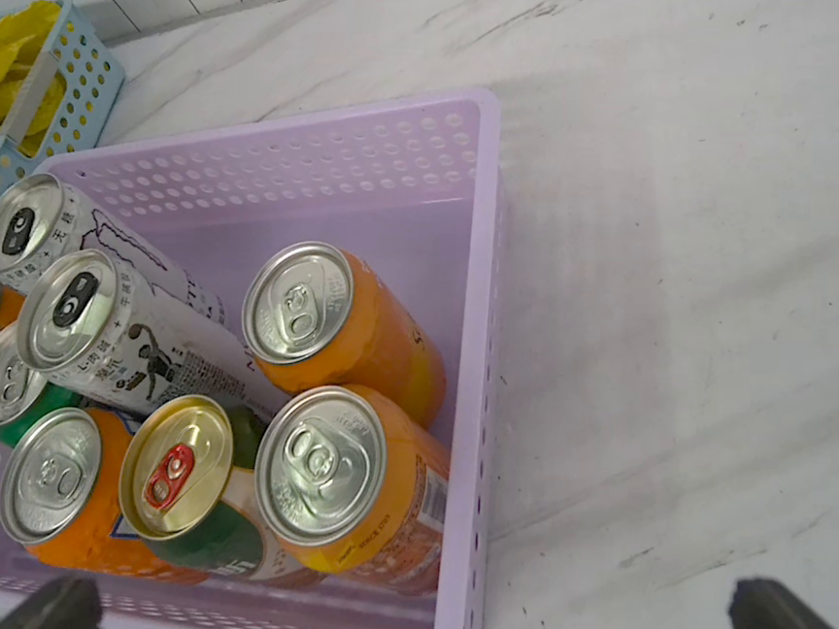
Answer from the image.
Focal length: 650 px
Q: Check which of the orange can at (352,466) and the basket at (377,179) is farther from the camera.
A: the basket
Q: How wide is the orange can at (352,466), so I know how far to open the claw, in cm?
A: around 7.5 cm
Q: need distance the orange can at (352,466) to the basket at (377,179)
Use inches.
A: around 8.4 in
